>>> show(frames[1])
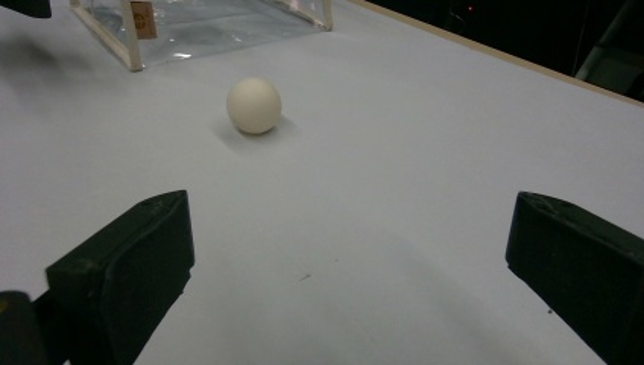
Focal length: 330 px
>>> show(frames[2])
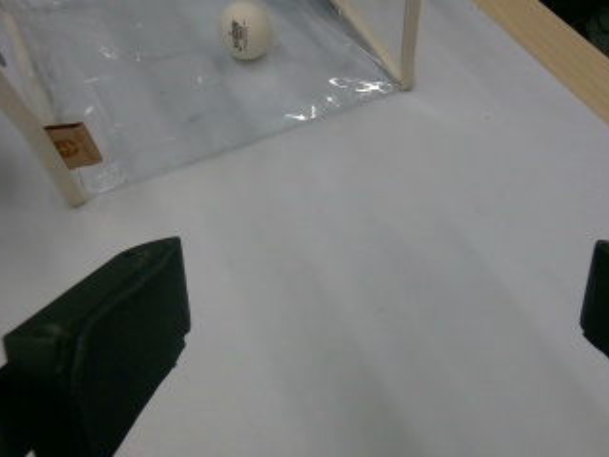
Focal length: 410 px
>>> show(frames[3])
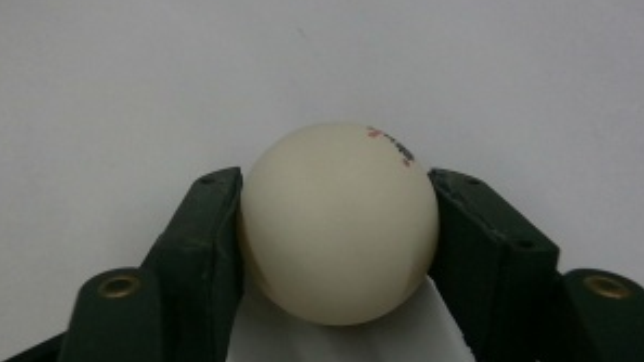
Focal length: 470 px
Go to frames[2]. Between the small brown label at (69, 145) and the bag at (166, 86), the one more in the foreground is the small brown label.
